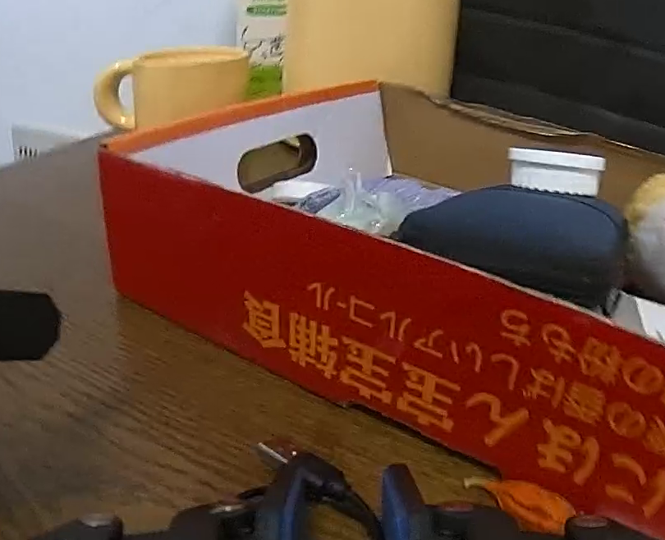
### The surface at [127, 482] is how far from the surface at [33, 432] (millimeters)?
About 45 mm.

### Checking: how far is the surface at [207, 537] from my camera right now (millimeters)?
I'd say 81 mm.

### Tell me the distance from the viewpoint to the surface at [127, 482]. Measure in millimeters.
I'd estimate 175 mm.

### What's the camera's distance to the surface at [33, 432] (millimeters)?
Somewhere near 190 mm.

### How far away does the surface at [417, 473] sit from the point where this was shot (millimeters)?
Around 184 mm.

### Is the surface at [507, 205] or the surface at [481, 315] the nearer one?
Closer: the surface at [481, 315]

